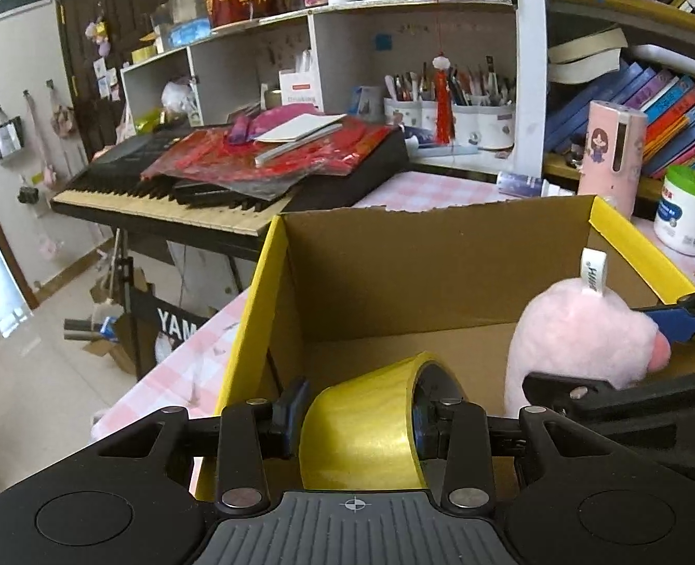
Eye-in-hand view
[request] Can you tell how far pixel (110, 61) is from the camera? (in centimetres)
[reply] 136.4
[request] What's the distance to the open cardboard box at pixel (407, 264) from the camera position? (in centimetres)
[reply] 27.6
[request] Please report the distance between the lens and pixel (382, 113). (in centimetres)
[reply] 80.1
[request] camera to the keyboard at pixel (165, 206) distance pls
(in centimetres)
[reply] 60.1
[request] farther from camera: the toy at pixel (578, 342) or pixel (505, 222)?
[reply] pixel (505, 222)
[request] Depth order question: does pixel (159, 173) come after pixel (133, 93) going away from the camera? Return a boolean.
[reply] false
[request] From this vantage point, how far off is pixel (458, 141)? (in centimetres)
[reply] 73.7
